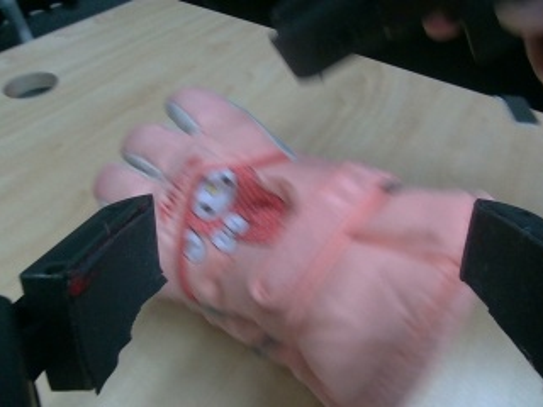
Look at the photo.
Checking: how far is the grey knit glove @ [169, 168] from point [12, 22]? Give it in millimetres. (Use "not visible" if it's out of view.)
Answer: not visible
Can you tell how far point [404, 290] is from the camera? Give it in millimetres.
Answer: Depth: 130mm.
What's the as-the-crow-flies distance from point [460, 58] to point [482, 231]? Give it in millimetres.
Answer: ~415mm
How far does the pink glove @ [291, 255] lie from the point of view of this shot? Give it in millimetres. (Use "not visible" if it's out of view.)
Answer: I'd say 143mm.
